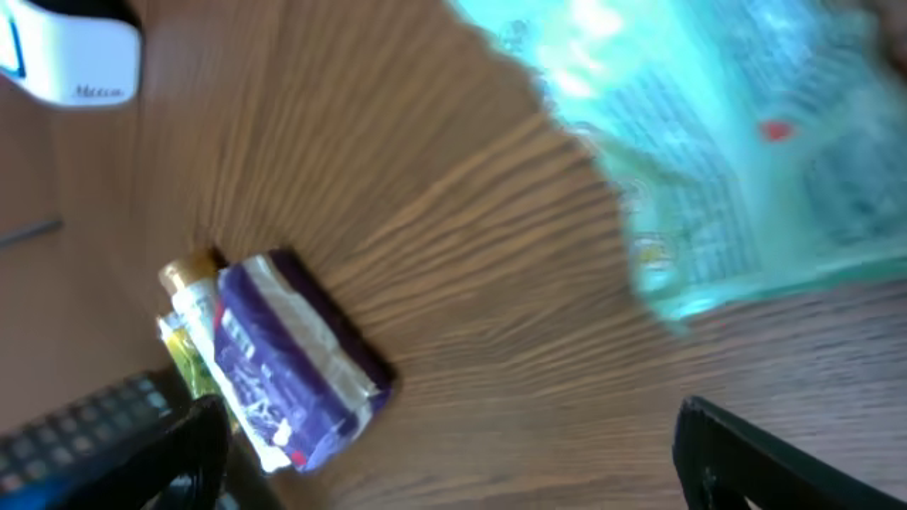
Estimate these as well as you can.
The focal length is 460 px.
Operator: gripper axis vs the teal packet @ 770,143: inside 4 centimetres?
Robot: no
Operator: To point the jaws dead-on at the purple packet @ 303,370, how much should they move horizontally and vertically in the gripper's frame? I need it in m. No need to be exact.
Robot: It's 0.09 metres to the left and 0.11 metres down.
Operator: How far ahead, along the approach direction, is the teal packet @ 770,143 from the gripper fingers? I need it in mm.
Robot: 35 millimetres along the approach axis.
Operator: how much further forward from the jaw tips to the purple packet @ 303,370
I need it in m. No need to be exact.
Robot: Looks like 0.15 metres.
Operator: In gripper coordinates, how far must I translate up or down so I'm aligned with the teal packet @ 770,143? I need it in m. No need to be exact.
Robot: The up/down offset of the teal packet @ 770,143 from the tool axis, in the tool frame, is 0.05 metres up.
